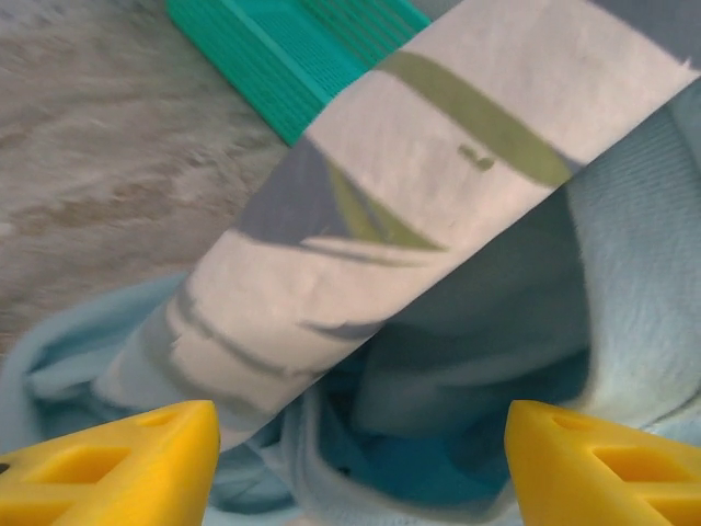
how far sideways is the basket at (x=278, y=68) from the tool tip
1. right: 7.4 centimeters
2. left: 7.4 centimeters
2.
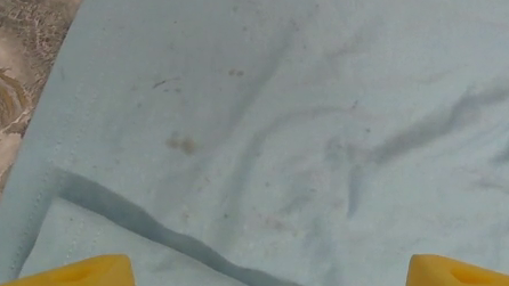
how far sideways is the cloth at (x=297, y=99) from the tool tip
right: 1.4 centimeters
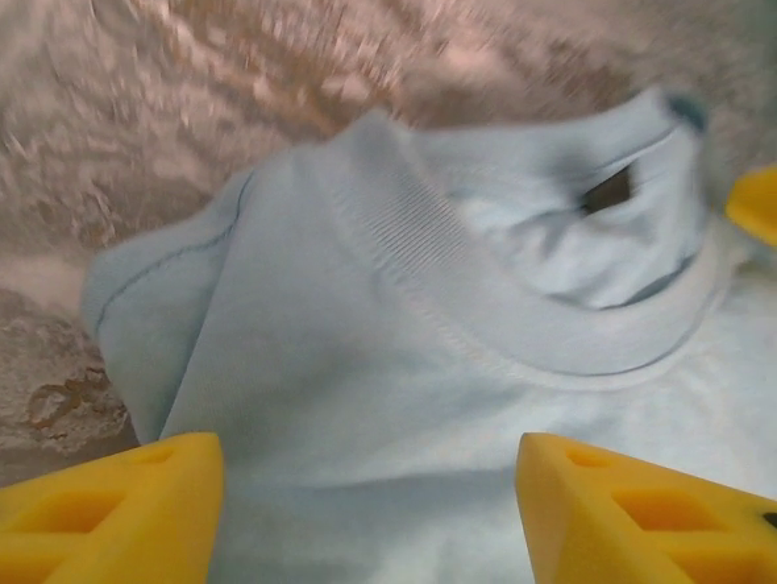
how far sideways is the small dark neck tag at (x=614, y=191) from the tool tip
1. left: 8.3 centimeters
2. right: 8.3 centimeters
2.
